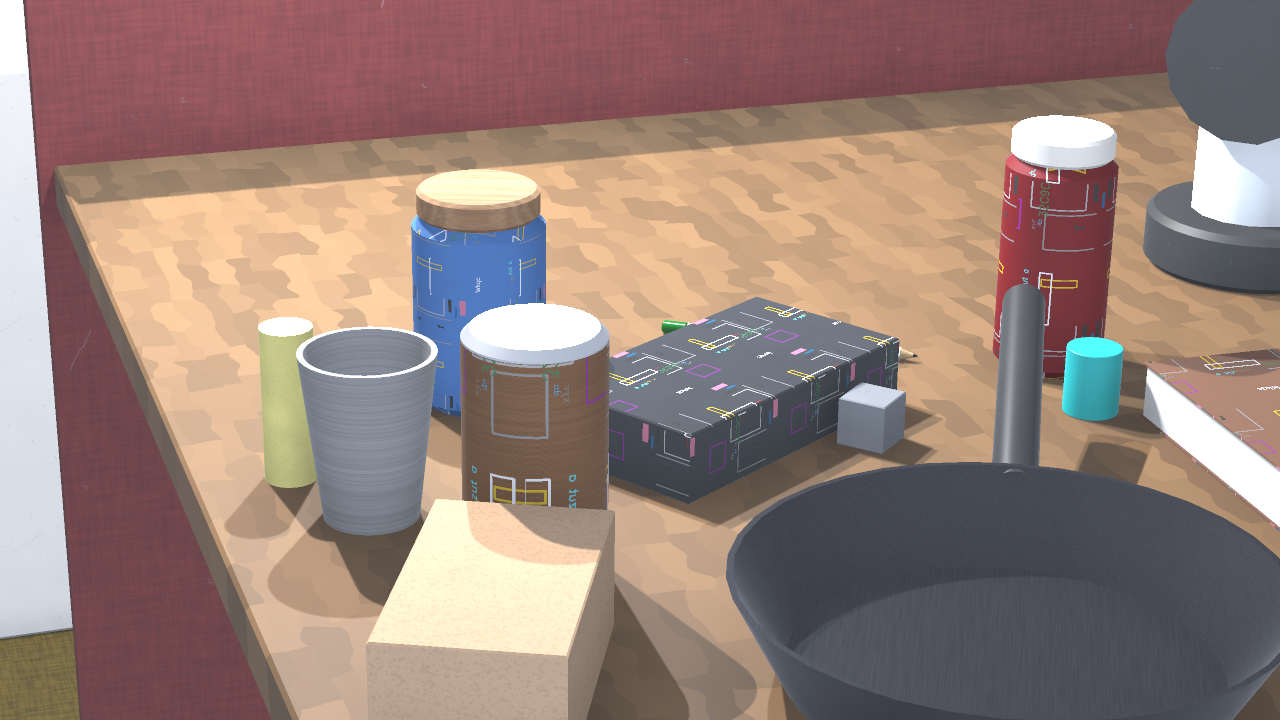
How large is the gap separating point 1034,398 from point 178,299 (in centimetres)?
53.7

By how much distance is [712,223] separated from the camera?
5.341 ft

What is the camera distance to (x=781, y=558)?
1109mm

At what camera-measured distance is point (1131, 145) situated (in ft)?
5.918

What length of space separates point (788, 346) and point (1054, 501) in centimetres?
21.3

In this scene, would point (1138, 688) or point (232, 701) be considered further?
point (232, 701)

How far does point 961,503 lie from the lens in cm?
116.1

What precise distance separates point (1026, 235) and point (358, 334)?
378 millimetres

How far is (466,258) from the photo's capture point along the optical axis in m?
1.283

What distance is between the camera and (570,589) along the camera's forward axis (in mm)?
1015

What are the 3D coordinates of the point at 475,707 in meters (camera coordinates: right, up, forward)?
(-0.064, -0.135, 0.975)

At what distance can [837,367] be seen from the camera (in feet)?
4.256

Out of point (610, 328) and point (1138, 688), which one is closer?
point (1138, 688)

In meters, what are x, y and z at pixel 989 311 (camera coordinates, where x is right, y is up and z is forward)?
(0.206, 0.029, 1.482)

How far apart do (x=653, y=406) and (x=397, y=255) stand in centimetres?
36.5

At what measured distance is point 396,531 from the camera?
1193 millimetres

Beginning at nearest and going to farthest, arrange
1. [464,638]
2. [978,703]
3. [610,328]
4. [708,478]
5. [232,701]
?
[464,638]
[978,703]
[708,478]
[610,328]
[232,701]
